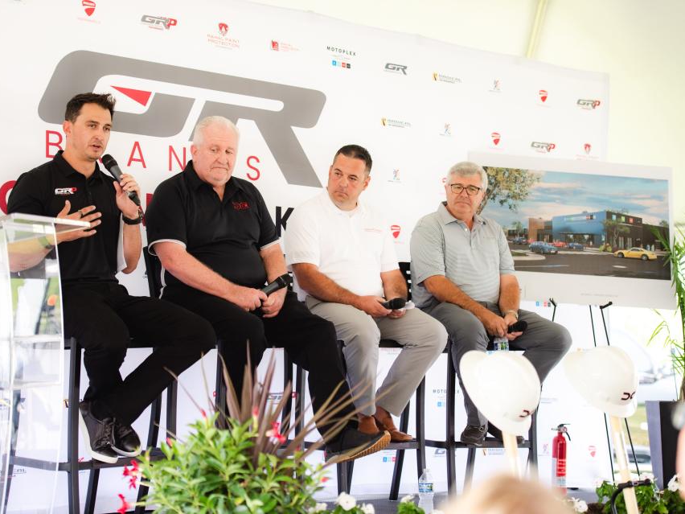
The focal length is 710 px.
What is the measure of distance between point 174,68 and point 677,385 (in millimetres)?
3924

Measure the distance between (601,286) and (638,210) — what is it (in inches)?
22.2

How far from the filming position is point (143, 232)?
11.3ft

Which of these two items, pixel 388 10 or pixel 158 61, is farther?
pixel 388 10

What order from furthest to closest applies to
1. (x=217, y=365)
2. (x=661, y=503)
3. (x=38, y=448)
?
(x=217, y=365)
(x=661, y=503)
(x=38, y=448)

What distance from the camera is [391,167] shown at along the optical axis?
167 inches

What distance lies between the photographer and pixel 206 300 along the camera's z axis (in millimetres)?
2921

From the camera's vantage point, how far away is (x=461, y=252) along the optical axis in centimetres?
381

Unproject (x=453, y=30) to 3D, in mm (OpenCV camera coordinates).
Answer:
(769, -1566, 4934)

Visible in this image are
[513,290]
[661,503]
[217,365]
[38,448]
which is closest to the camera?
[38,448]

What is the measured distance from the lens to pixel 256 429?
1.37 meters

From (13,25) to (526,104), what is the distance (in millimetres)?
3087

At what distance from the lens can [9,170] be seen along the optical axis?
3.19 metres

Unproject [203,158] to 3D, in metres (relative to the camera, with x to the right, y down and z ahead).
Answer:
(-0.63, -0.44, 3.20)

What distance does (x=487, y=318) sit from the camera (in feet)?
11.5

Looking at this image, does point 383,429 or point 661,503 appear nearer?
point 661,503

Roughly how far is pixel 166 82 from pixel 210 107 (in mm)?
250

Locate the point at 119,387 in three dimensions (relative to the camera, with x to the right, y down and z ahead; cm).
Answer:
(-82, 48, 259)

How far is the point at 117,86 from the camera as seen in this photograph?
11.4 ft

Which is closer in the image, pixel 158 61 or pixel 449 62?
pixel 158 61

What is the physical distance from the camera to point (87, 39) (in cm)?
341

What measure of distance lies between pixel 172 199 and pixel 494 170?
213cm

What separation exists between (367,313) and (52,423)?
1.79m
